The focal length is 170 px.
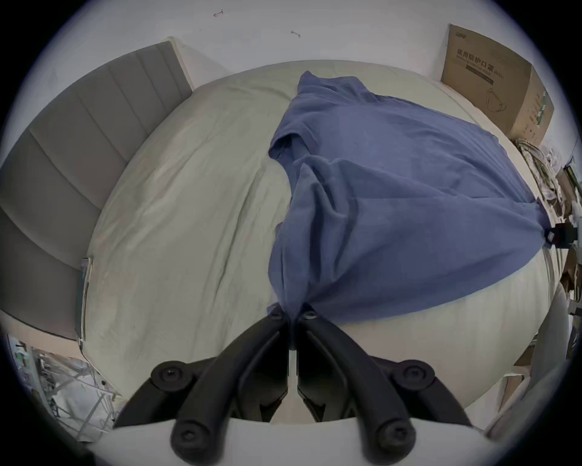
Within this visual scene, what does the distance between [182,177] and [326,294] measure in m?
0.24

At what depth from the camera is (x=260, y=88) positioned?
1.168ft

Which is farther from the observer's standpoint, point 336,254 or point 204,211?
point 204,211

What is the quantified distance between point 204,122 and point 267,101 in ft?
0.48

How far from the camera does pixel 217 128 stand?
0.872 ft

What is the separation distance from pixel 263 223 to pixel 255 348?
0.369ft

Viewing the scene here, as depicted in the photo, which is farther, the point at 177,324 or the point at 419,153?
the point at 419,153

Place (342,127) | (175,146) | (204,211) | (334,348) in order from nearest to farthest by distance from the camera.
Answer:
(334,348)
(204,211)
(342,127)
(175,146)

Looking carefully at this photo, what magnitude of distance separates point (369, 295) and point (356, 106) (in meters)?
0.30

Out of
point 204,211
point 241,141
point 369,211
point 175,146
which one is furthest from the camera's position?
point 175,146

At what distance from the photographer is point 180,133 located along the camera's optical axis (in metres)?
0.30

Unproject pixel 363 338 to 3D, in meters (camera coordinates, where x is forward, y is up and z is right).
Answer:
(0.112, -0.083, 0.057)

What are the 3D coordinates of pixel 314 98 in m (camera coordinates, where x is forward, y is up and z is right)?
(0.236, 0.232, 0.040)

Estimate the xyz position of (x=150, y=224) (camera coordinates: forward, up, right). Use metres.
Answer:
(0.181, 0.012, -0.188)

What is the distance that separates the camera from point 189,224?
170 mm

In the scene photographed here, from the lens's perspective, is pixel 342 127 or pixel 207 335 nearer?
pixel 207 335

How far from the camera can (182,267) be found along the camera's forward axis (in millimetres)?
147

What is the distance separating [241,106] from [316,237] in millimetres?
353

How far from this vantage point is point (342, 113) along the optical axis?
22.0 centimetres

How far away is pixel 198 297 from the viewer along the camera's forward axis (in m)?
0.13

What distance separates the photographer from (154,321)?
12.3cm

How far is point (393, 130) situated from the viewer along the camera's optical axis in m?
0.20

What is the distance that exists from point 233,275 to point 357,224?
113mm
